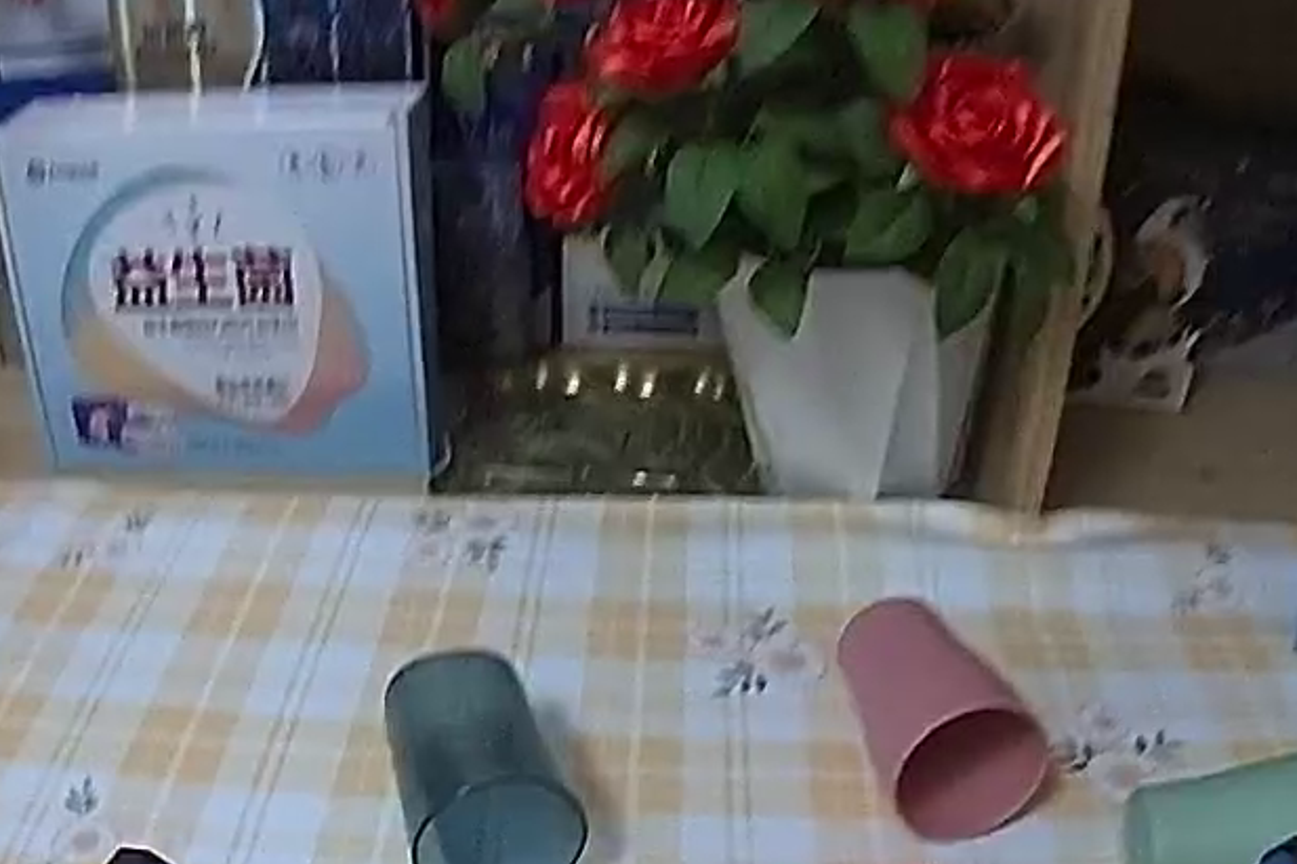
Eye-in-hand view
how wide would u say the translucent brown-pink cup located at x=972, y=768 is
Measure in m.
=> About 0.062 meters
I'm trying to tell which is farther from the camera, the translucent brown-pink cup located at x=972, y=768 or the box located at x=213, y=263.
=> The box
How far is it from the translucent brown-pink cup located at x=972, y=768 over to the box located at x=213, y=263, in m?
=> About 0.525 meters
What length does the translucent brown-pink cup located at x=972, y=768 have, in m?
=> About 0.118 meters
